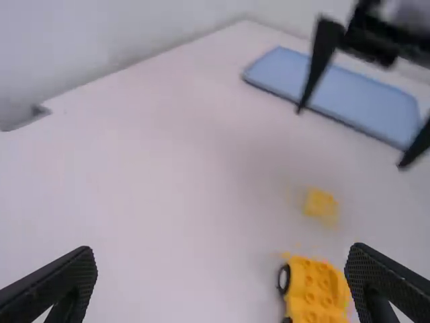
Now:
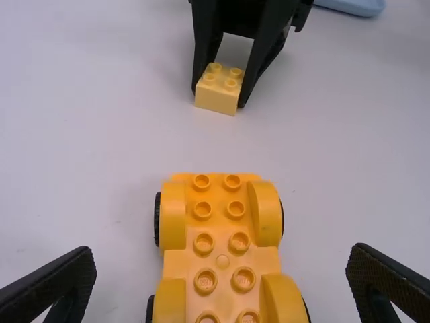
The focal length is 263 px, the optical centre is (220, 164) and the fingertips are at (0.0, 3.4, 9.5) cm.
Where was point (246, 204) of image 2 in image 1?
[330, 283]
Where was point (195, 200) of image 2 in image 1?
[305, 273]
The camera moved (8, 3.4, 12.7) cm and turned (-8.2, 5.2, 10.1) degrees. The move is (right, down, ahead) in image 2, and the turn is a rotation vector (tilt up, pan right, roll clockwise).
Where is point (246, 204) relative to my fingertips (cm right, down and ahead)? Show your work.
Same point in image 1: (330, 283)
Lens distortion: small
Corrected for the turn = (330, 283) rotated by (8.2, -5.2, -10.1) degrees = (313, 220)
Parallax in x = 313 - 246 = 67 px
Pixels from centre = 313 - 220 = 93 px
Depth = (focal length * move right - pixels from centre * move ahead) / parallax = (263 * 8 - 93 * 12.7) / 67 = (2104 - 1181.1) / 67 = 922.9 / 67 = 13.8 cm
Right of the camera = (x - centre x) * depth / focal length = (246 - 220) * 13.8 / 263 = 1.4 cm
Down from the camera = (y - centre y) * depth / focal length = (204 - 164) * 13.8 / 263 = 2.1 cm
Offset = (right, down, depth) - fingertips = (1.4, 2.1, 13.8) - (0.0, 3.4, 9.5) = (1.4, -1.3, 4.3) cm
Between the fingers? no
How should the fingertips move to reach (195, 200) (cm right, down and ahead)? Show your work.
Same point in image 1: (305, 273)
Lens distortion: small
Corrected for the turn = (305, 273) rotated by (8.2, -5.2, -10.1) degrees = (290, 216)
Parallax in x = 290 - 195 = 95 px
Pixels from centre = 290 - 220 = 70 px
Depth = (focal length * move right - pixels from centre * move ahead) / parallax = (263 * 8 - 70 * 12.7) / 95 = (2104 - 889) / 95 = 1215 / 95 = 12.8 cm
Right of the camera = (x - centre x) * depth / focal length = (195 - 220) * 12.8 / 263 = -1.2 cm
Down from the camera = (y - centre y) * depth / focal length = (200 - 164) * 12.8 / 263 = 1.8 cm
Offset = (right, down, depth) - fingertips = (-1.2, 1.8, 12.8) - (0.0, 3.4, 9.5) = (-1.2, -1.6, 3.3) cm
Between the fingers? no
